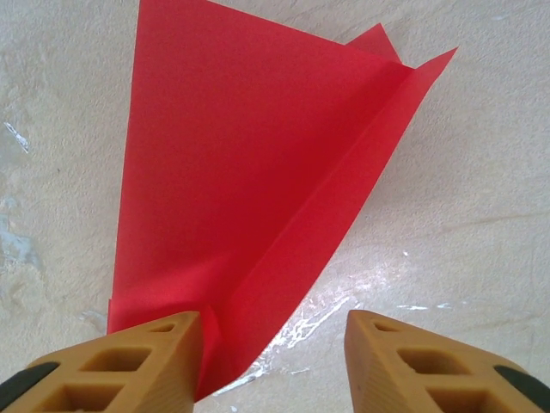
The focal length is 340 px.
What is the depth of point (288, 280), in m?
0.13
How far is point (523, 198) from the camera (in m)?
0.12
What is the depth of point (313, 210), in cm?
12.5
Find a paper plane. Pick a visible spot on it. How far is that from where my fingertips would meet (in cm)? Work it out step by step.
Where the fingertips would meet: at (275, 326), depth ≈ 9.4 cm
Paper plane: at (250, 190), depth ≈ 12.3 cm
Ahead = object depth − fingertip depth = 12.3 − 9.4 = 2.9 cm
Right of the fingertips ≈ -0.9 cm
Down from the fingertips ≈ -3.9 cm
Straight-line distance = √(ahead² + right² + down²) = √(2.9² + (-0.9)² + (-3.9)²) = 4.9 cm
